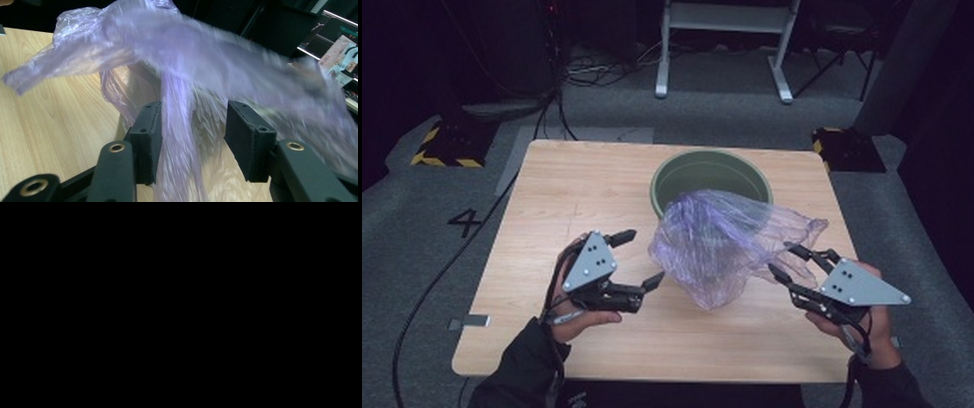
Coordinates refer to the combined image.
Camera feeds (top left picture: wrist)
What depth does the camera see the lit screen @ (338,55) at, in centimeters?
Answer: 124.3 centimeters
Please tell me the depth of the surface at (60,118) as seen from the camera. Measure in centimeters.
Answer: 31.2 centimeters
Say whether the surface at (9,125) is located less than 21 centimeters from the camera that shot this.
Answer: no
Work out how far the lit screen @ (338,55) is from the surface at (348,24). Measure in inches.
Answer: 16.2 inches
